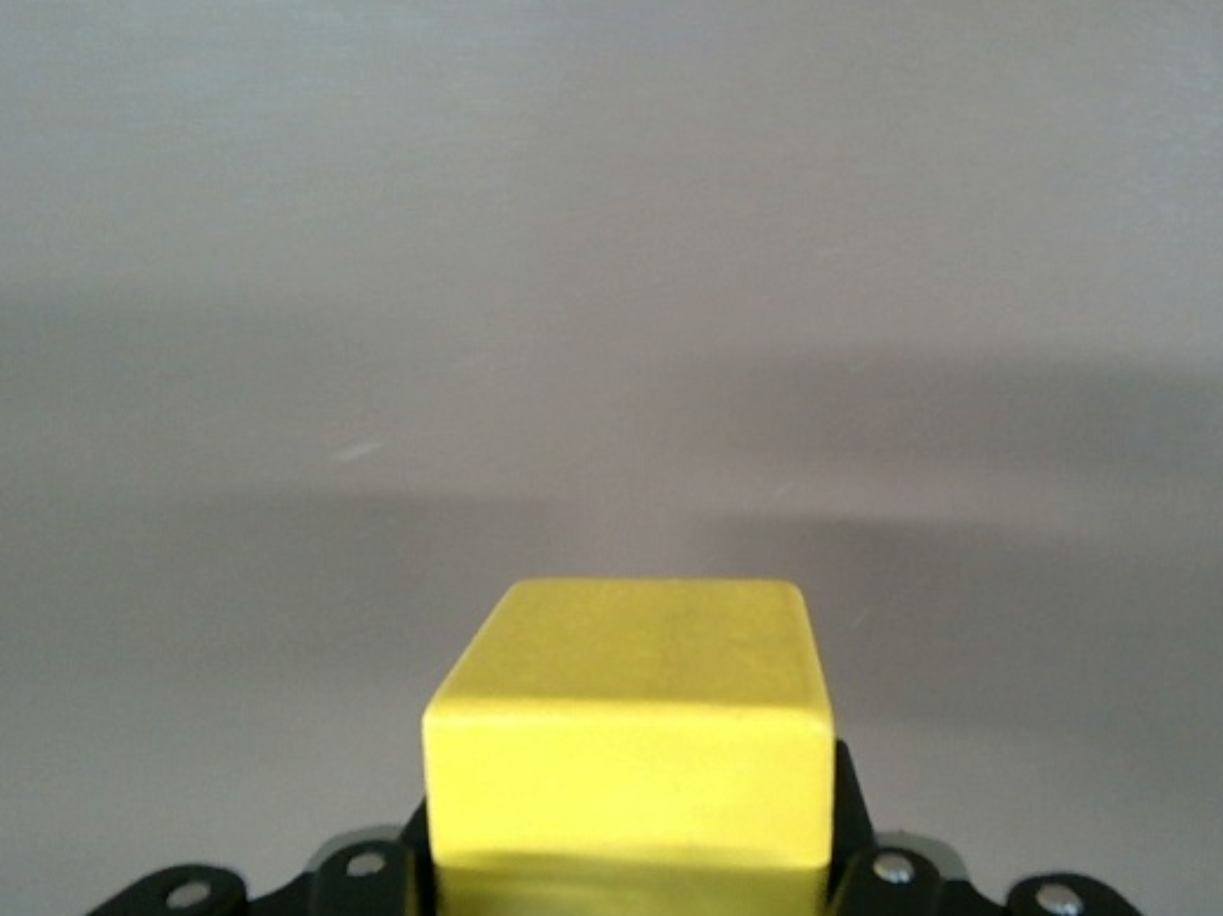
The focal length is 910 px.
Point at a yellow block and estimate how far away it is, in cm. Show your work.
Position in the image: (629, 734)
Opposite edges: (429, 797), (830, 797)
Apparent size = 830 - 429 = 401 px
True size ≈ 4.8 cm
Depth = focal length * true size / apparent size = 910 * 4.8 / 401 = 10.9 cm
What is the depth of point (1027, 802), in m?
0.281
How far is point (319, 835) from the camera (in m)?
0.283
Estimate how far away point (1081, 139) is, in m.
0.229
